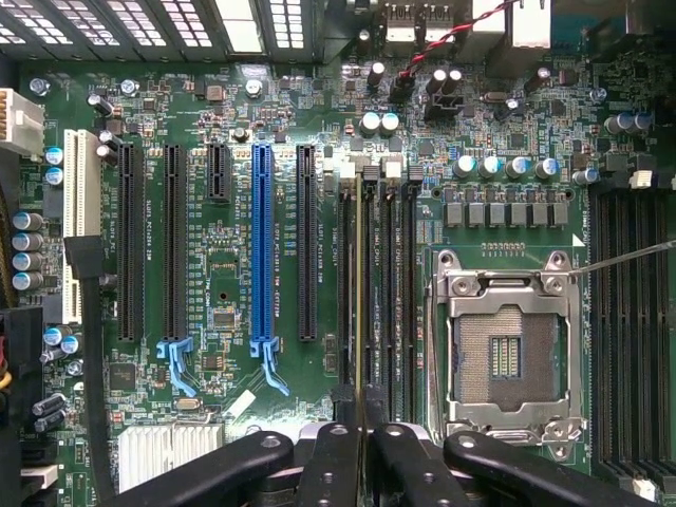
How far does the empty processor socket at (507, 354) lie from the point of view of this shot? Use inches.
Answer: It's 7.8 inches away.
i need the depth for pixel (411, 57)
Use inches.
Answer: Estimated at 7.8 inches.
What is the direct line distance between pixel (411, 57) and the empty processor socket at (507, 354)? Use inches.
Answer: Roughly 5.9 inches in a straight line.
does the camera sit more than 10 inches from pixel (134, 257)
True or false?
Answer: False.
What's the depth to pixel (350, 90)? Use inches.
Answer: Roughly 7.9 inches.
